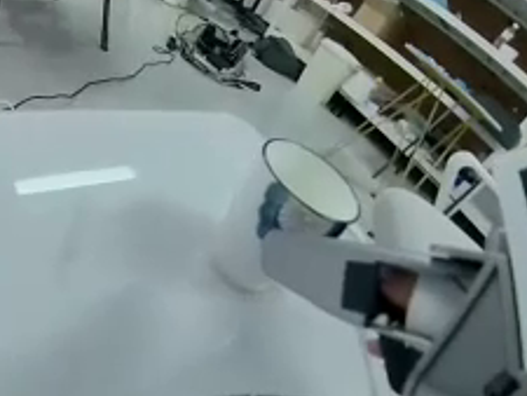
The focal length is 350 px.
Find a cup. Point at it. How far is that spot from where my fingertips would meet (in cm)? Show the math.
Where the fingertips would meet: at (272, 383), depth ≈ 11.0 cm
Cup: at (286, 167), depth ≈ 23.1 cm
Ahead = object depth − fingertip depth = 23.1 − 11.0 = 12.1 cm
Right of the fingertips ≈ 1.8 cm
Down from the fingertips ≈ -8.9 cm
Distance = √(ahead² + right² + down²) = √(12.1² + 1.8² + (-8.9)²) = 15.1 cm
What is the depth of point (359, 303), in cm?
13.1
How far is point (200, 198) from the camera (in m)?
0.306
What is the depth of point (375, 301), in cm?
12.9
